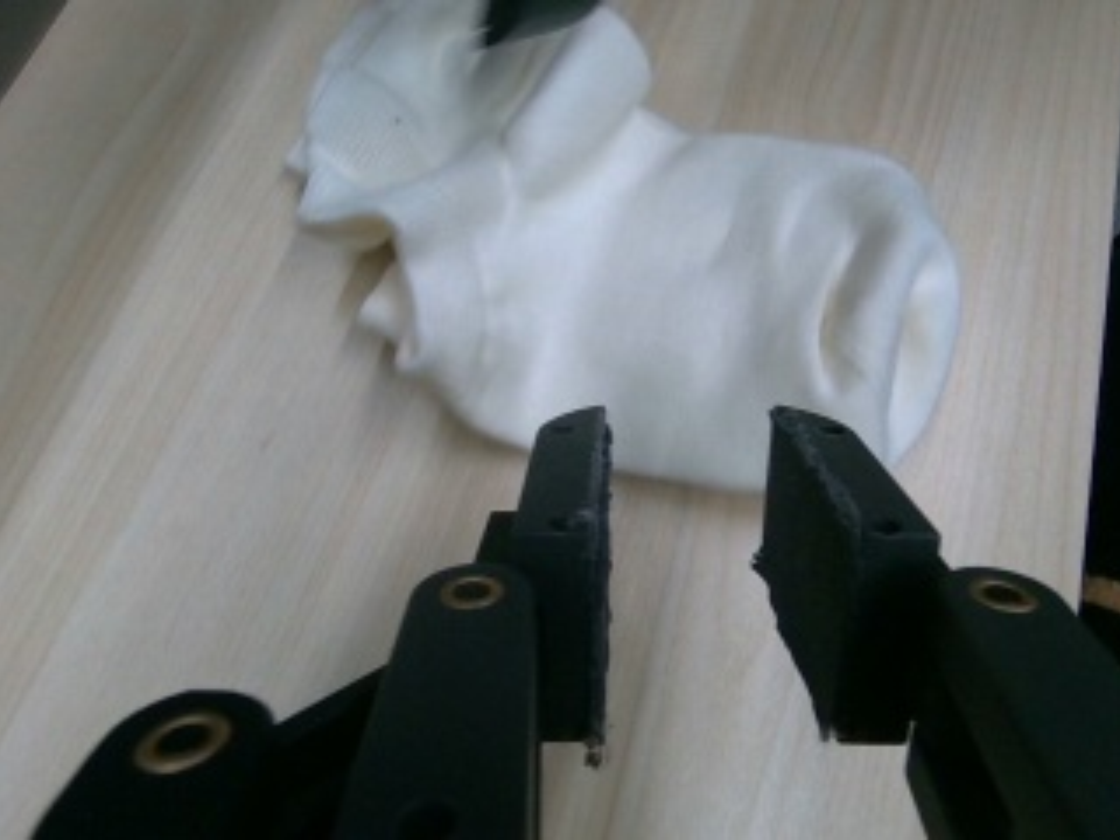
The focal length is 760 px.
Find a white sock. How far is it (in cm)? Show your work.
Pixel: (680, 278)
Edges: (317, 98), (921, 423)
Apparent span = √((921 − 317)² + (423 − 98)²) = 686 px
True span ≈ 15.1 cm
Depth = focal length × true span ÷ apparent span = 760 × 15.1 ÷ 686 = 16.7 cm
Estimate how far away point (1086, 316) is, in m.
0.184
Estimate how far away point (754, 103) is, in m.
0.191
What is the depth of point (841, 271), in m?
0.168
